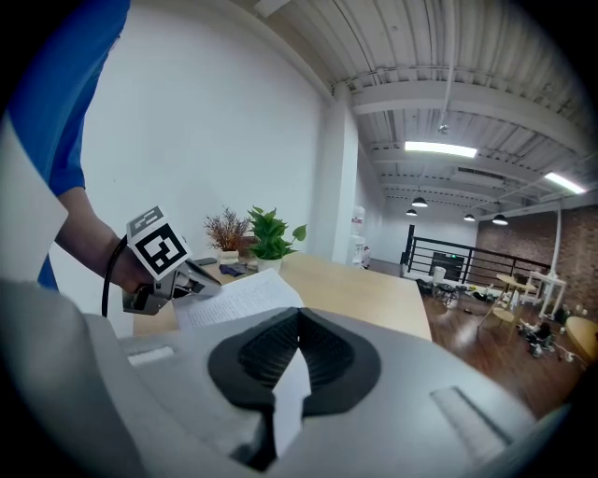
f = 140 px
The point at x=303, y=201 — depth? 137.3 centimetres
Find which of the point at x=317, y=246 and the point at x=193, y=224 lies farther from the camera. The point at x=317, y=246
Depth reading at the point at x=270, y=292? 32.1 centimetres
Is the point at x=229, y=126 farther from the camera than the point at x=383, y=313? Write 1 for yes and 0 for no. 1
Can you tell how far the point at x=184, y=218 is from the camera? 59.8 centimetres
